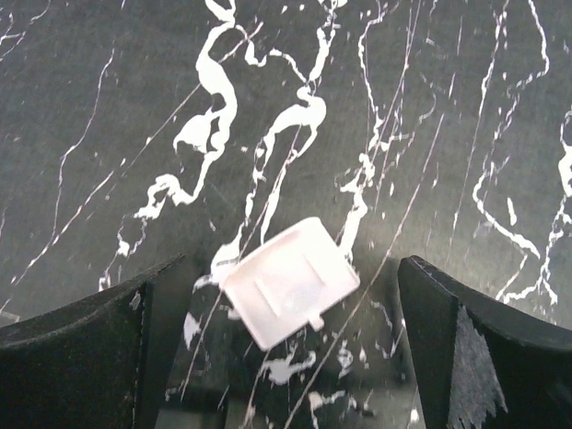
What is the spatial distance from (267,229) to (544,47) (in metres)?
0.152

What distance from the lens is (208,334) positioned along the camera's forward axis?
6.58 inches

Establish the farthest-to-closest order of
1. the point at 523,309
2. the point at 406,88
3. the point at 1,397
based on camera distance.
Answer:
the point at 406,88
the point at 523,309
the point at 1,397

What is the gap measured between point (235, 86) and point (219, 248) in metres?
0.074

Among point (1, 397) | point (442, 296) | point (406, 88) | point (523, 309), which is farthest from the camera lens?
point (406, 88)

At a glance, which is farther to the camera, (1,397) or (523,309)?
(523,309)

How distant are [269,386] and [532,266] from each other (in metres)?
0.120

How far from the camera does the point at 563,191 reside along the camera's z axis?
0.163 m

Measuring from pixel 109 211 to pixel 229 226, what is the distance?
2.13 inches

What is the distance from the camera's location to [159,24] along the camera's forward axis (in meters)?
0.194

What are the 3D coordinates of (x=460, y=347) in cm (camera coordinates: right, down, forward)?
(3.9, 3.0, 8.6)

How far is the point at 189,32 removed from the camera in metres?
0.192

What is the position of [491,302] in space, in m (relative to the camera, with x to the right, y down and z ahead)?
(0.049, 0.021, 0.092)

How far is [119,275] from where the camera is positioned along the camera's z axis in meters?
0.175

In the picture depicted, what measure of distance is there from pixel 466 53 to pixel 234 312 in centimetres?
15.5

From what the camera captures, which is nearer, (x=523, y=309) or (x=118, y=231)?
(x=523, y=309)

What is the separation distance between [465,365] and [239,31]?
0.559 ft

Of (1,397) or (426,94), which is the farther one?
(426,94)

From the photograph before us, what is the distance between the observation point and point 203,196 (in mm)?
177

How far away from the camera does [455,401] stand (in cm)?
9.0

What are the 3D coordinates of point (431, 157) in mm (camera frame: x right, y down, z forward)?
(64, -25, 171)

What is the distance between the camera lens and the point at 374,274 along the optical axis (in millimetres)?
165

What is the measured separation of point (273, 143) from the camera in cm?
17.9
